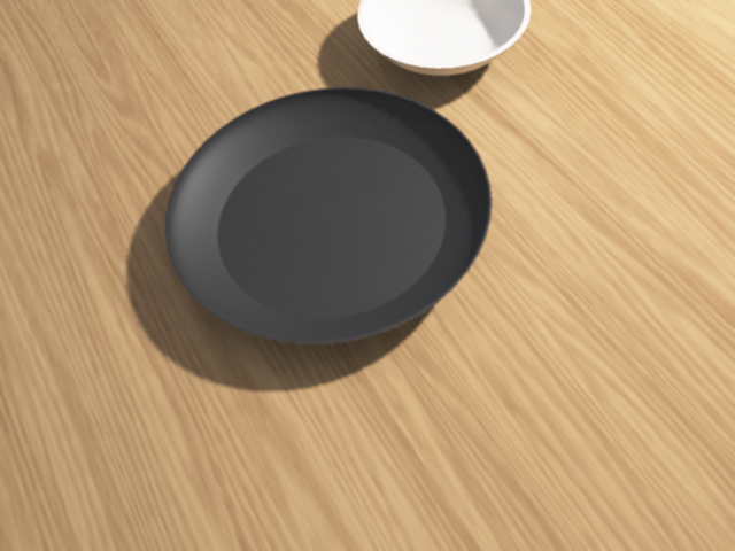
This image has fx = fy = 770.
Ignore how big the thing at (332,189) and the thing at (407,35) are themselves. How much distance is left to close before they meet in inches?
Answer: 0.9 inches.
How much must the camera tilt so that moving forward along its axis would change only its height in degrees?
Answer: 35°.
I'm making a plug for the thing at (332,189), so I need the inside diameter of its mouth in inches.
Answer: 7.1 inches.
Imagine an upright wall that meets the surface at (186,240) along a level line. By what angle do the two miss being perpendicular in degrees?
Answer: 35°.
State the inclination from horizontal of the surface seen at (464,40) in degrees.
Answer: 0°.
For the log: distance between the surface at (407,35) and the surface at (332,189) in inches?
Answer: 5.7 inches.
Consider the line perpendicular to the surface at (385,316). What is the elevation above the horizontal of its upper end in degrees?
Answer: 61°.
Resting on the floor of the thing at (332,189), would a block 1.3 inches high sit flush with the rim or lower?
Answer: No.
